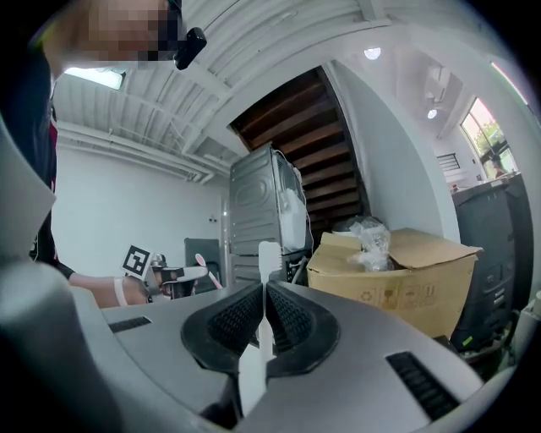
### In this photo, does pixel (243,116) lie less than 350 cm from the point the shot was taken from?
yes

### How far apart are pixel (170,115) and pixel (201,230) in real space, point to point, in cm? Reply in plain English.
The straight-line distance between pixel (170,115) and pixel (201,230) is 186.1 cm.

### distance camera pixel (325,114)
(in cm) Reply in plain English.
Pixel (325,114) is at a depth of 113.8 cm.

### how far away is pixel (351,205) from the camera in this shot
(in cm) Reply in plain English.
From the viewpoint of this photo, pixel (351,205) is 192.4 cm away.

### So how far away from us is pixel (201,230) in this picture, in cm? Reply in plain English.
Relative to the camera, pixel (201,230) sits at a depth of 215.6 cm.

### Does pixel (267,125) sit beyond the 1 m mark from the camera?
yes

